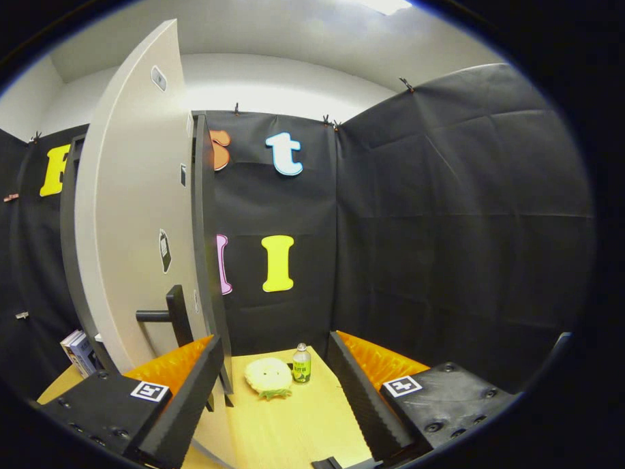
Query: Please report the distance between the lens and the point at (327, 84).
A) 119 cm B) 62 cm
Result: A
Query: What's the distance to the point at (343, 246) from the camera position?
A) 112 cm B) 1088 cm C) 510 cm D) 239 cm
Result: A
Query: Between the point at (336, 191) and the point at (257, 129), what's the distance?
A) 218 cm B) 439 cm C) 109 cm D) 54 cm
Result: D
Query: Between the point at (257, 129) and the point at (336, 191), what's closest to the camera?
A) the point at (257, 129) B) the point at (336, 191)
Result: A
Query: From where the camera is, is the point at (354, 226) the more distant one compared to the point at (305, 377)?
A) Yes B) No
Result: A
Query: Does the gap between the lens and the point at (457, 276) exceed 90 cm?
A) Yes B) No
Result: B
